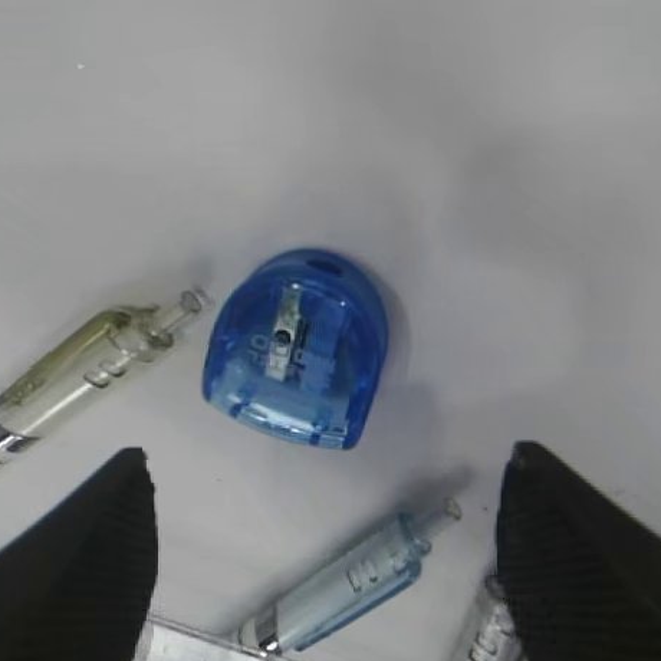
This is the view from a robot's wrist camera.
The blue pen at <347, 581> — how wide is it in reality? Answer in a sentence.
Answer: For the blue pen at <347, 581>, the width is 0.016 m.
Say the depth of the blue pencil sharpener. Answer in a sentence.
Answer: The blue pencil sharpener lies at roughly 0.148 m from the camera.
